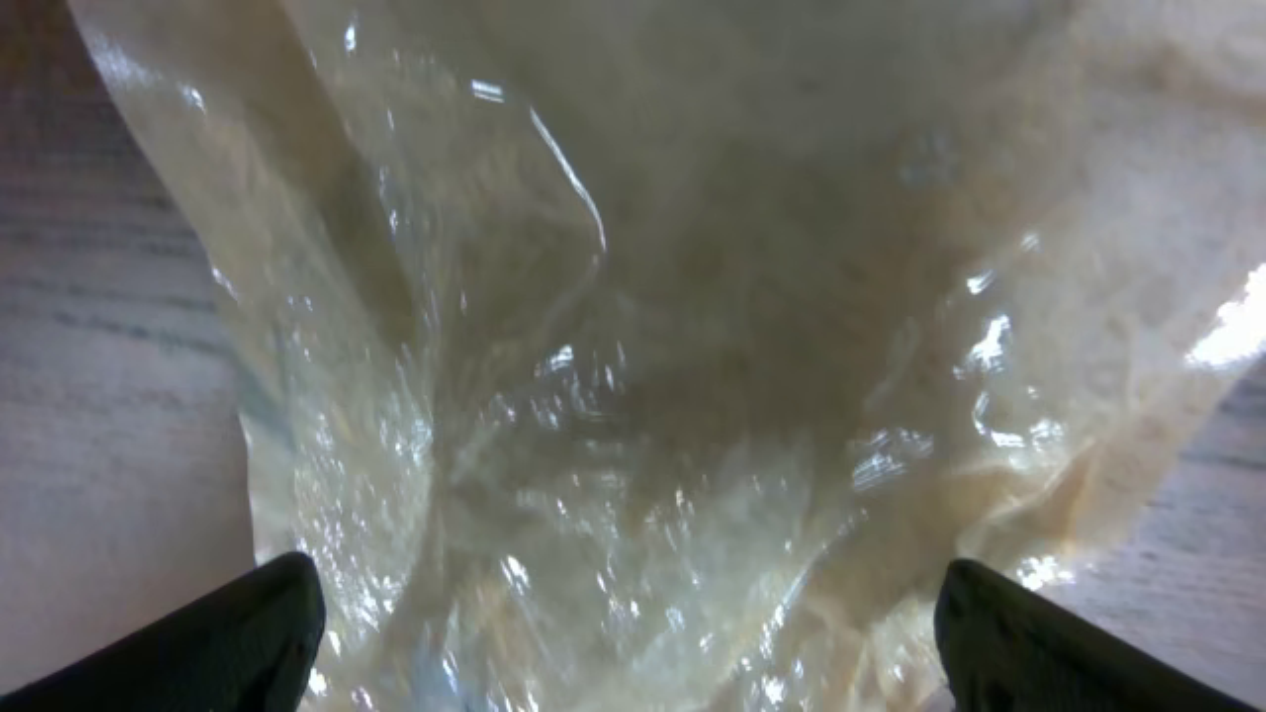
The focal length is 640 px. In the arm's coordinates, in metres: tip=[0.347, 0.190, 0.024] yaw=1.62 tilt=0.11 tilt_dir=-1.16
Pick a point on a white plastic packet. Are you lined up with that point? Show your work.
White plastic packet: pixel (740, 305)
Going straight down, the gripper lands at: (645, 461)
Gap right in the image ≈ 0.016 m
Gap up in the image ≈ 0.033 m
Image right, in the arm's axes = (cos(yaw), sin(yaw)) = (cos(1.62), sin(1.62)) = (-0.049, 0.999)
Image up, in the arm's axes = (-sin(yaw), cos(yaw)) = (-0.999, -0.049)
Move = gap right × image right + gap up × image up = 0.016 × (-0.049, 0.999) + 0.033 × (-0.999, -0.049) = (-0.034, 0.014) m
New position = tip + move = (0.347, 0.190) + (-0.034, 0.014) = (0.313, 0.204) m
Length of the move = √((-0.034)² + 0.014²) = 0.037 m
Lined up (within 0.02 m)? 0.037 ≥ 0.02, so no
